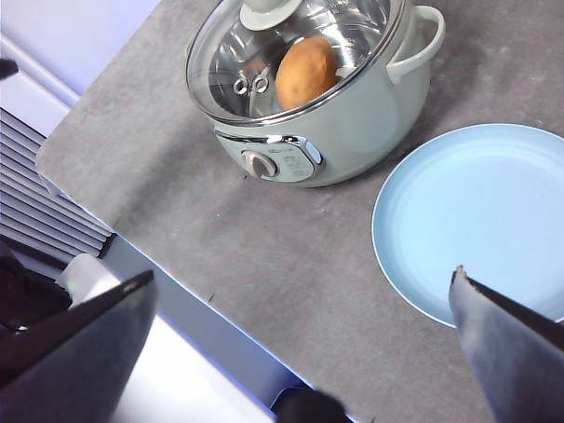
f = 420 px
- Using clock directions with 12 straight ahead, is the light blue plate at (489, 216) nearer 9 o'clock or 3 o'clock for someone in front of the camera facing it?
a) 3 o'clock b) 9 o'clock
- b)
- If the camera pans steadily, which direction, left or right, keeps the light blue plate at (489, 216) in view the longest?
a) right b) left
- a)
